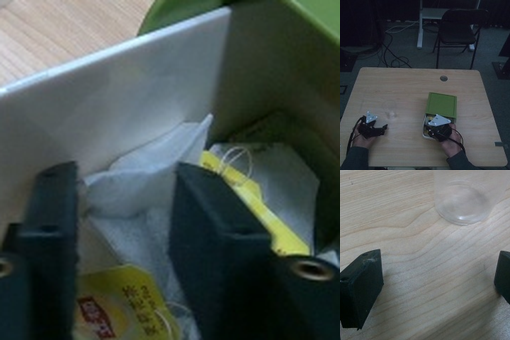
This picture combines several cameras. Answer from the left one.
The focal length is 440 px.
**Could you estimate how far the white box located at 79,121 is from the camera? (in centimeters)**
8.5 centimeters

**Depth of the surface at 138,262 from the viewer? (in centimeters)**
9.7 centimeters

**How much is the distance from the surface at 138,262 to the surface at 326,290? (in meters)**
0.040 meters

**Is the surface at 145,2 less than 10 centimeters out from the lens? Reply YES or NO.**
NO

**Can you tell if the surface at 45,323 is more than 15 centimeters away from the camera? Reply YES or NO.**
NO

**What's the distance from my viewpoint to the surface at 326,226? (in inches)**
5.9 inches

